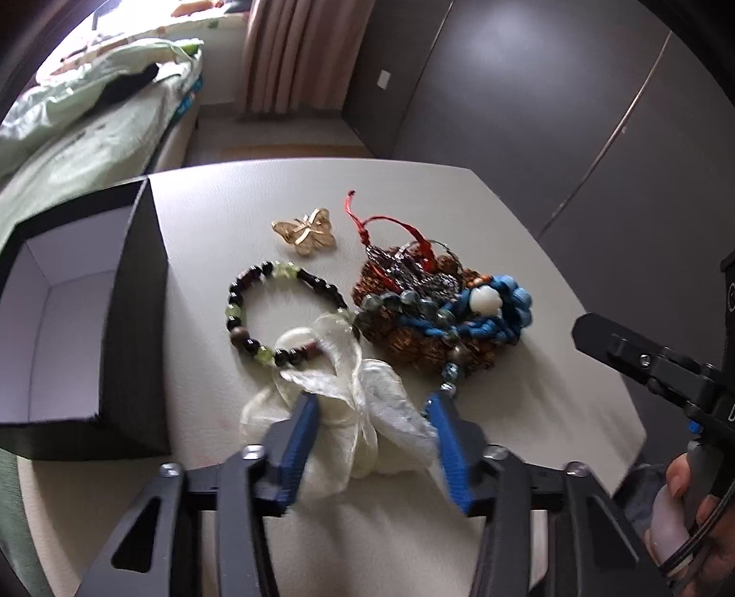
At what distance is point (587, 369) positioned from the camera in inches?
6.90

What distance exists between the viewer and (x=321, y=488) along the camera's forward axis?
9.7 centimetres

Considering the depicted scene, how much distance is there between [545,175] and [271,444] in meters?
0.716

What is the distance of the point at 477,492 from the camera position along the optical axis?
0.191 ft

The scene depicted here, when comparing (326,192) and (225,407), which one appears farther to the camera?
(326,192)

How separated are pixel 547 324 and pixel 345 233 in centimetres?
16.7

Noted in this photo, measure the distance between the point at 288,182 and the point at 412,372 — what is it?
17.5 cm

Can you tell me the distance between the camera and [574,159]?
454mm

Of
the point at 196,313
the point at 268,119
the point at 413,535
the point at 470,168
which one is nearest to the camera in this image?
the point at 413,535

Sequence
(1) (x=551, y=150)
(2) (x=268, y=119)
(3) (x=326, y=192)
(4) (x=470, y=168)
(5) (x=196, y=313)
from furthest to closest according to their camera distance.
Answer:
(2) (x=268, y=119)
(4) (x=470, y=168)
(1) (x=551, y=150)
(3) (x=326, y=192)
(5) (x=196, y=313)

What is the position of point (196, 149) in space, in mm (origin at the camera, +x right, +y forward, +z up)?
(-759, 1008, 685)

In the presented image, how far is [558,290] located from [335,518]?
24.7 centimetres

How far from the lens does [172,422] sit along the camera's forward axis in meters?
0.097

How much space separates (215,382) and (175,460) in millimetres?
41

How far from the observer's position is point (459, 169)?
12.37 inches

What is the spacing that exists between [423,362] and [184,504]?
4.62 inches

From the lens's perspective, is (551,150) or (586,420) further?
(551,150)

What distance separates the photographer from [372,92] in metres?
1.146

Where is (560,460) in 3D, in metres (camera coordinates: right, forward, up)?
(0.118, 0.126, -0.096)

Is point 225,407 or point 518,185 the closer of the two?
point 225,407

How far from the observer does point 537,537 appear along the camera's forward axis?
0.308ft

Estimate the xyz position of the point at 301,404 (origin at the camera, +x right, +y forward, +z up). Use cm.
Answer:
(-2.4, 9.8, -3.8)

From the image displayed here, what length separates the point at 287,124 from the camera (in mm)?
1300
